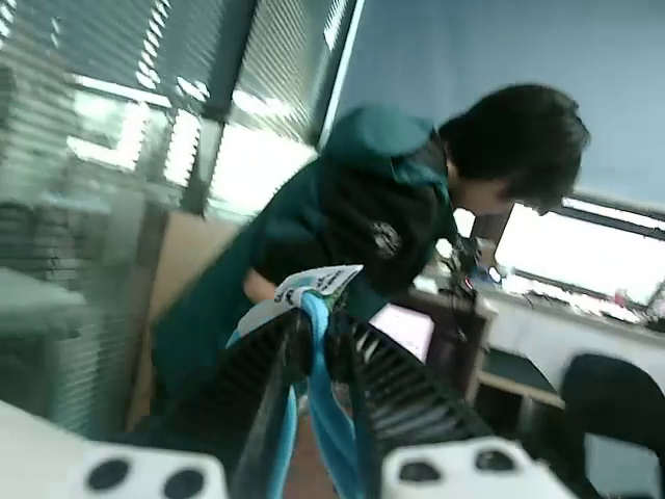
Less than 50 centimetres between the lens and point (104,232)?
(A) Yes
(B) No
B
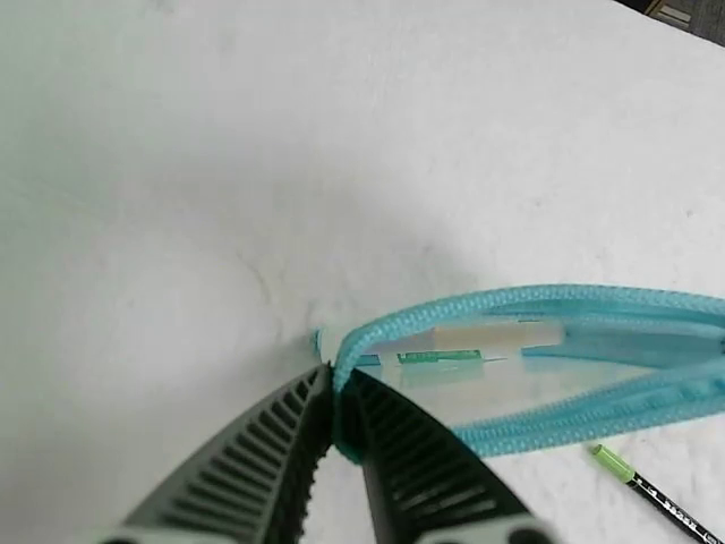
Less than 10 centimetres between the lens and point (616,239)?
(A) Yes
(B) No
B
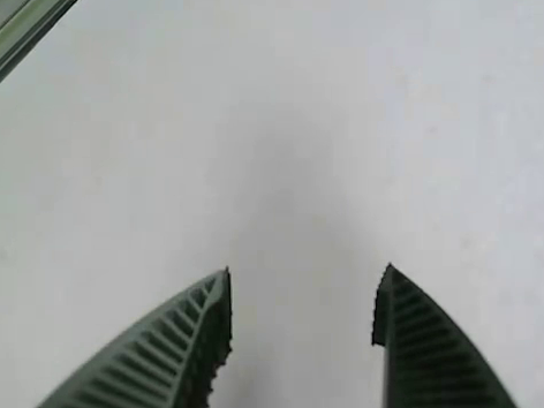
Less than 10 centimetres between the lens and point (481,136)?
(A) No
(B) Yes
A
